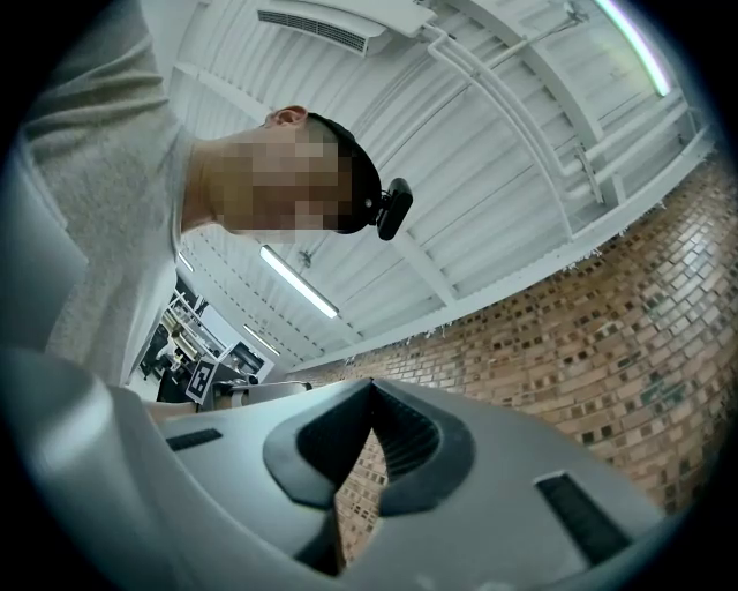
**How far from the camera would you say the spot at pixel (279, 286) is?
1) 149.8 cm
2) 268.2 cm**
2

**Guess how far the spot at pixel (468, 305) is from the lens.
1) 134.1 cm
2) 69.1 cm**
1

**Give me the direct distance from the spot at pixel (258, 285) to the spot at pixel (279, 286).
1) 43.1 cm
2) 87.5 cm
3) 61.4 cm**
3

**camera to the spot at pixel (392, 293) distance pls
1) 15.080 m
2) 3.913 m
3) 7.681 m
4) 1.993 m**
4

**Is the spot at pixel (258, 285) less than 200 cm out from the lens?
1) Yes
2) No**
2

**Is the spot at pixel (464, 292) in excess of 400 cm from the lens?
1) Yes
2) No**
2

